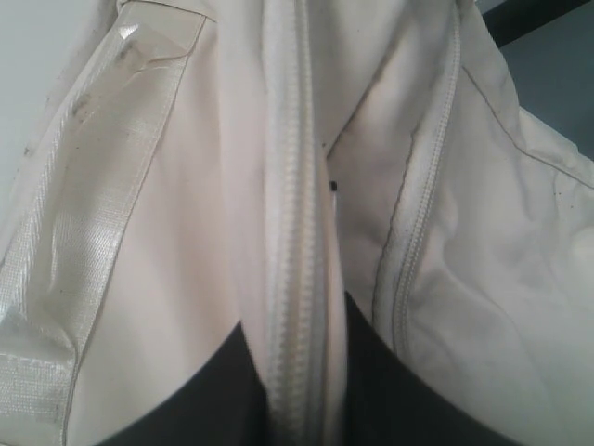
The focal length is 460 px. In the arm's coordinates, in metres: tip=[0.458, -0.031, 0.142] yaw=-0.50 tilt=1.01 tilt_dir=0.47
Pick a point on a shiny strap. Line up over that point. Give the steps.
Shiny strap: pixel (83, 233)
Spot straight below the gripper: (153, 351)
Offset right in the image ≈ -0.029 m
Offset up in the image ≈ 0.045 m
Image right, in the arm's axes = (cos(yaw), sin(yaw)) = (cos(-0.50), sin(-0.50)) = (0.878, -0.479)
Image up, in the arm's axes = (-sin(yaw), cos(yaw)) = (0.479, 0.878)
Move = offset right × image right + offset up × image up = -0.029 × (0.878, -0.479) + 0.045 × (0.479, 0.878) = (-0.004, 0.053) m
Target = tip + move = (0.458, -0.031) + (-0.004, 0.053) = (0.454, 0.022) m
Length of the move = √((-0.004)² + 0.053²) = 0.053 m
Lined up to begin with (within 0.02 m)? 0.053 ≥ 0.02, so no
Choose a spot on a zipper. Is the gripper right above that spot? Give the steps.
Zipper: pixel (298, 233)
Spot straight below the gripper: (153, 351)
Offset right in the image ≈ -0.025 m, after correcting for the viewing angle (in raw pixels, the point is right of the landing spot)
Offset up in the image ≈ 0.013 m
Image right, in the arm's axes = (cos(yaw), sin(yaw)) = (cos(-0.50), sin(-0.50)) = (0.878, -0.479)
Image up, in the arm's axes = (-sin(yaw), cos(yaw)) = (0.479, 0.878)
Move = offset right × image right + offset up × image up = -0.025 × (0.878, -0.479) + 0.013 × (0.479, 0.878) = (-0.016, 0.023) m
Target = tip + move = (0.458, -0.031) + (-0.016, 0.023) = (0.442, -0.008) m
Length of the move = √((-0.016)² + 0.023²) = 0.028 m
Lined up (within 0.02 m)? 0.028 ≥ 0.02, so no
